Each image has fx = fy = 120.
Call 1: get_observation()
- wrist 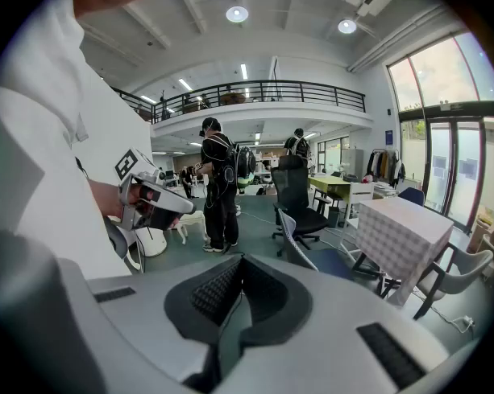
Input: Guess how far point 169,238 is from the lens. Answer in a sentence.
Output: From where the picture was taken, point 169,238 is about 6.2 feet away.
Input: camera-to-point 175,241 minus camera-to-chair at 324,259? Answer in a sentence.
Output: Relative to the chair at 324,259, point 175,241 is further back by 3.4 feet.
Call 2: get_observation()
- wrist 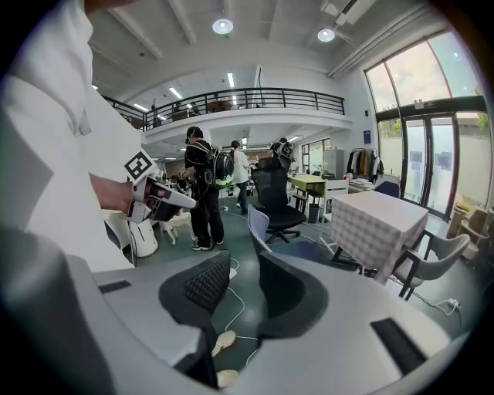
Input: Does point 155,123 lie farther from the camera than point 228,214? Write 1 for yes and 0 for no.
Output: 1
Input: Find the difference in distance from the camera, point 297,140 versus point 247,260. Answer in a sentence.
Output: Point 297,140 is more remote from the camera than point 247,260 by 12.7 feet.
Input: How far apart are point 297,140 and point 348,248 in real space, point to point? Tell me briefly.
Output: Going straight from point 297,140 to point 348,248 covers 18.8 feet.
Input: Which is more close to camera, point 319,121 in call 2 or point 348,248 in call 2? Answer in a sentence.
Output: Of point 319,121 in call 2 and point 348,248 in call 2, nearest the camera position is point 348,248 in call 2.
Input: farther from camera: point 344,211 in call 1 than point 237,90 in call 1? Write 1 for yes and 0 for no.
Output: 0
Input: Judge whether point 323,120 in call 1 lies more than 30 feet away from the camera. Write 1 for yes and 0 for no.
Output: 0
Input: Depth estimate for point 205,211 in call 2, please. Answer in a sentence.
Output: The camera sees point 205,211 in call 2 at a depth of 4.5 feet.
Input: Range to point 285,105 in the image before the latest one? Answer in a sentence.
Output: Relative to the camera, point 285,105 in the image before the latest one sits at a depth of 9.4 feet.
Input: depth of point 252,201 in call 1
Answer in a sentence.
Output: In camera coordinates, point 252,201 in call 1 has a depth of 11.4 feet.
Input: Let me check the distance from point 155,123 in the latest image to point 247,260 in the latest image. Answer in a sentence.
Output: The distance from point 155,123 in the latest image to point 247,260 in the latest image is 18.2 feet.
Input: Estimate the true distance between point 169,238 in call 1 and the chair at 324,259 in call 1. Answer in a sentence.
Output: A straight line from point 169,238 in call 1 to the chair at 324,259 in call 1 would be 7.5 feet long.
